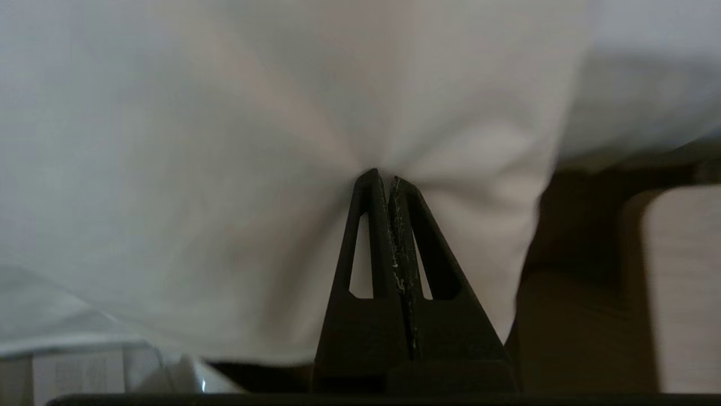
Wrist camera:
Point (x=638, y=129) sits twenty centimetres from the camera.
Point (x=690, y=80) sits sixteen centimetres from the camera.
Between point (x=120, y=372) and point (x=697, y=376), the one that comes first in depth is point (x=697, y=376).
